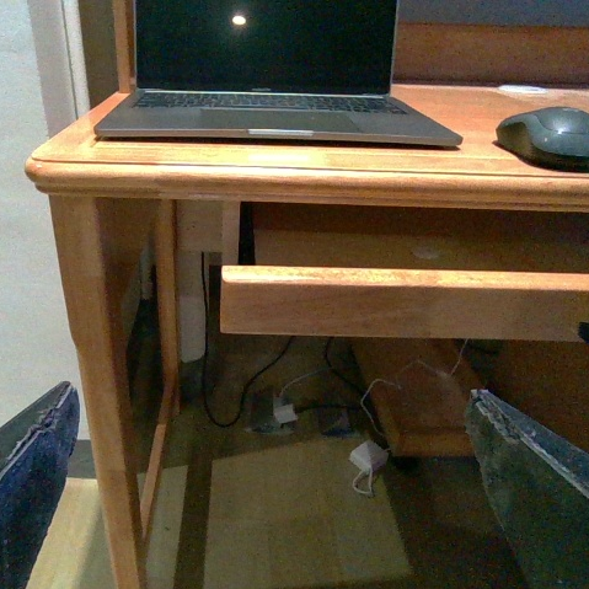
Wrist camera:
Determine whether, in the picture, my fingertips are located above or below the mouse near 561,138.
In the picture, the fingertips are below the mouse near 561,138.

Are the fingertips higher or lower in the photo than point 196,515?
In the photo, the fingertips appear higher than point 196,515.

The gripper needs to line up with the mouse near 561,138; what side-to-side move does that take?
Something like 23.3 centimetres right.

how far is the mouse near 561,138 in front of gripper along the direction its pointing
28.7 centimetres forward.

